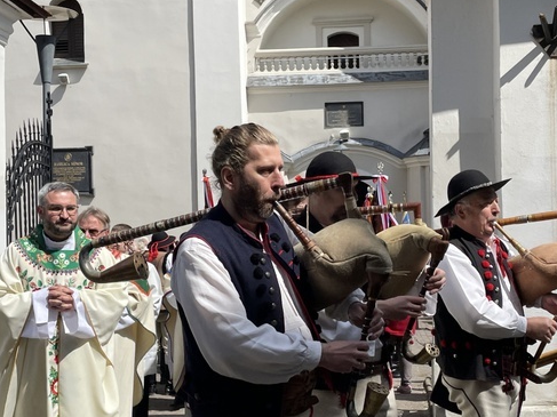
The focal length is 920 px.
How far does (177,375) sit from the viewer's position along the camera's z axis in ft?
11.9

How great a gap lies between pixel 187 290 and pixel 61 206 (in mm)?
2479

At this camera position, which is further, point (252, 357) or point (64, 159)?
point (64, 159)

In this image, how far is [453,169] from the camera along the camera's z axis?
6.25 meters

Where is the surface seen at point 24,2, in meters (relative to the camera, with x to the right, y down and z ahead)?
(-2.06, -1.67, 7.54)

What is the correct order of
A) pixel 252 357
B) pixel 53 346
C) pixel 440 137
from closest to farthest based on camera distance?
pixel 252 357 < pixel 53 346 < pixel 440 137

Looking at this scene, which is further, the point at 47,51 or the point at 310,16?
the point at 310,16

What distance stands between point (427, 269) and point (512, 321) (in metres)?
0.99

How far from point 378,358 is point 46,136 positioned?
5629 mm

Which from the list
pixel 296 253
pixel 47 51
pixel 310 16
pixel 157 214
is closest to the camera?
pixel 296 253

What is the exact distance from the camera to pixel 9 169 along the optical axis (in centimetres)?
817

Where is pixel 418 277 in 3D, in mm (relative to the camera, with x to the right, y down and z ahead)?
(556, 273, 3638)

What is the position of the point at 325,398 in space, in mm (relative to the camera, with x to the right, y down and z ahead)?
(198, 803, 3860)

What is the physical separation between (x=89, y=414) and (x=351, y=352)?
105 inches

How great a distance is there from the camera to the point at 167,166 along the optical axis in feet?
62.1

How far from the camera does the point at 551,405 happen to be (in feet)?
18.9

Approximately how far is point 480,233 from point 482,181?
28 centimetres

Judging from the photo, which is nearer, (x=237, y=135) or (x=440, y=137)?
(x=237, y=135)

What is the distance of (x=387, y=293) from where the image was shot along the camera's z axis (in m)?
3.62

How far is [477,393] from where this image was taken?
4505 mm

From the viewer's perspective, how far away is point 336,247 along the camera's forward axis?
3.18m

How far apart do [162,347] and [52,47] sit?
390 cm

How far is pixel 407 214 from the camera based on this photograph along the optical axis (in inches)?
176
